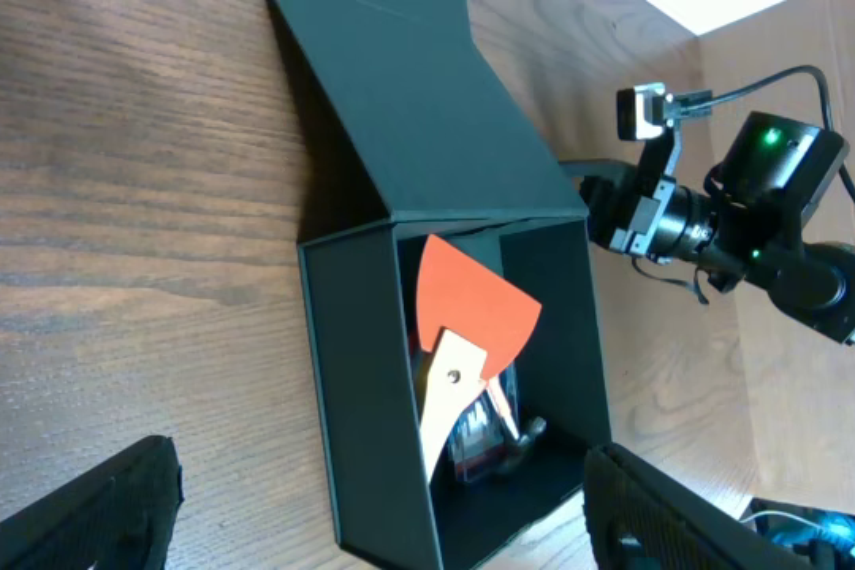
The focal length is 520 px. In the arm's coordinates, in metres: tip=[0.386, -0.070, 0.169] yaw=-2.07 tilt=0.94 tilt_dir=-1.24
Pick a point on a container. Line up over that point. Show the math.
Container: pixel (368, 380)
Where the gripper would land: (106, 414)
Error right in the picture ~ 0.111 m
Error up in the picture ~ 0.015 m
Picture right, in the arm's axes = (cos(yaw), sin(yaw)) = (cos(-2.07), sin(-2.07)) = (-0.479, -0.878)
Picture up, in the arm's axes = (-sin(yaw), cos(yaw)) = (0.878, -0.479)
Move = error right * picture right + error up * picture up = 0.111 * (-0.479, -0.878) + 0.015 * (0.878, -0.479) = (-0.040, -0.105) m
Goal = tip + move = (0.386, -0.070) + (-0.040, -0.105) = (0.346, -0.175) m
Distance to move = sqrt((-0.040)**2 + (-0.105)**2) = 0.112 m
Lined up before the move (within 0.02 m)? 0.112 >= 0.02, so no
